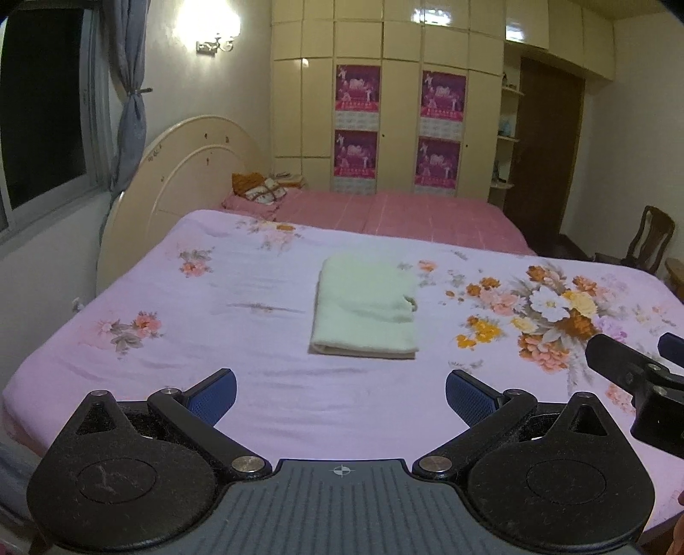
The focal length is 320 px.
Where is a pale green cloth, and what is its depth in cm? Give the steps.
Pixel: (366, 305)
Endpoints: (315, 302), (414, 309)
Span in the image = sqrt((414 - 315)^2 + (309 - 302)^2) = 99 px
Actual span ≈ 20.1 cm
Distance = focal length * actual span / span in the image = 320 * 20.1 / 99 = 65.0 cm
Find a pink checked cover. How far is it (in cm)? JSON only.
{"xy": [406, 213], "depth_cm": 191.5}
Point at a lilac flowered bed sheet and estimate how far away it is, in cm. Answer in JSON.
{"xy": [213, 299], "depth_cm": 63.7}
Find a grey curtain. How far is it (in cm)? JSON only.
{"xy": [128, 106], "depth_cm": 95.7}
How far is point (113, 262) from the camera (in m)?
1.110
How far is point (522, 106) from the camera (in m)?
2.498
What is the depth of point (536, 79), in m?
2.284
